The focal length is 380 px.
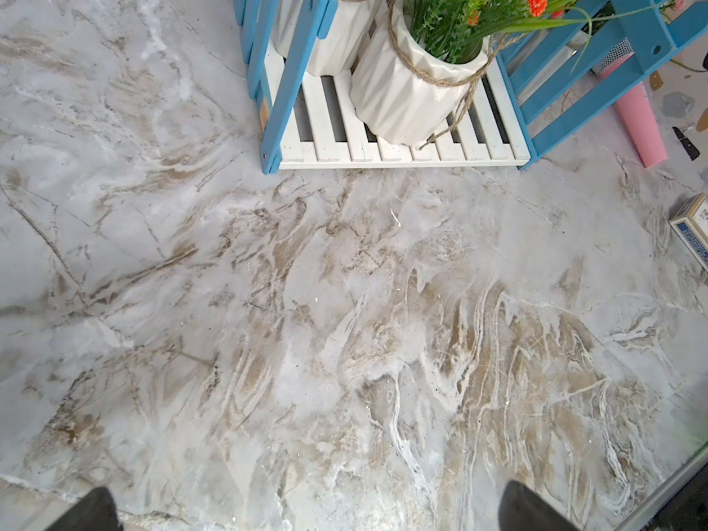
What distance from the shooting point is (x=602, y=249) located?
0.454 m

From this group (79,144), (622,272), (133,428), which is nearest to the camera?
(133,428)

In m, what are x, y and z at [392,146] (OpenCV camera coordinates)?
(0.032, -0.099, 0.355)

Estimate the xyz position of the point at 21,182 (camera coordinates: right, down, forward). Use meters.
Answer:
(-0.226, -0.053, 0.236)

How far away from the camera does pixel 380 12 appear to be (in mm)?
307

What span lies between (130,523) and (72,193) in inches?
8.12

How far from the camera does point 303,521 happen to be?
0.799 feet

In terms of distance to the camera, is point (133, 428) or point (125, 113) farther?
point (125, 113)

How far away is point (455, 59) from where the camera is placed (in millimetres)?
300

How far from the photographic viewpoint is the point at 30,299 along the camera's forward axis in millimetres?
218

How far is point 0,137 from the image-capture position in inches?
9.44

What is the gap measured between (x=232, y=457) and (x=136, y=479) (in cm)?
5.9

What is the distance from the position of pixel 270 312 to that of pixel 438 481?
176 mm

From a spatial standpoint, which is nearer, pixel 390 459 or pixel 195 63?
pixel 390 459

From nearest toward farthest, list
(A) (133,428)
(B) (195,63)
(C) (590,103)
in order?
1. (A) (133,428)
2. (B) (195,63)
3. (C) (590,103)

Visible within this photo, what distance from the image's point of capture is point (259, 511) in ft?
0.769

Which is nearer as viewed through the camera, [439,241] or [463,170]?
[439,241]

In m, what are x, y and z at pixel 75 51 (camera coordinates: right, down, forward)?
(-0.216, -0.155, 0.280)

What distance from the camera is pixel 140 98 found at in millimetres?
290

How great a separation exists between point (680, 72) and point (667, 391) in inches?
17.46

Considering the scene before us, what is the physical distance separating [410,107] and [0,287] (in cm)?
31.0

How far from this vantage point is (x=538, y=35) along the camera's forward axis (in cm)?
41.5

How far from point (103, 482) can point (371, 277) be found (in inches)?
9.06
